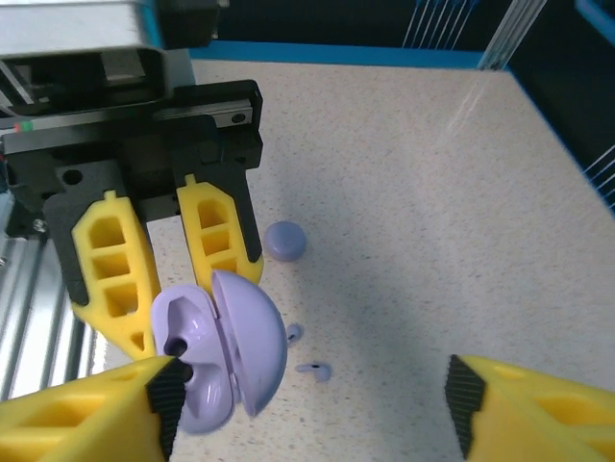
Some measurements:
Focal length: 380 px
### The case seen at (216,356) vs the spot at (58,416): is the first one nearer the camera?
No.

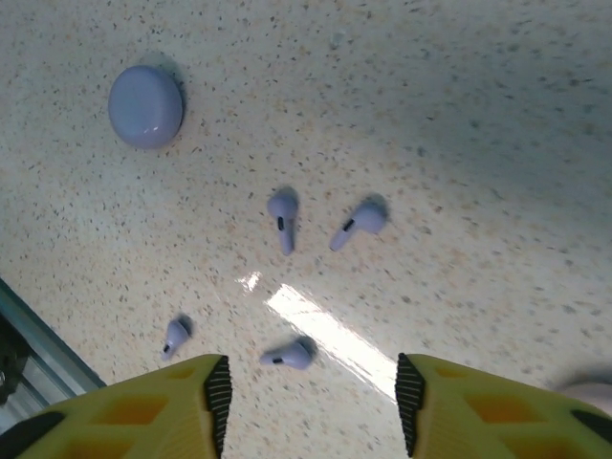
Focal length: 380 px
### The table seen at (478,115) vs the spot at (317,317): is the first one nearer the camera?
Yes.

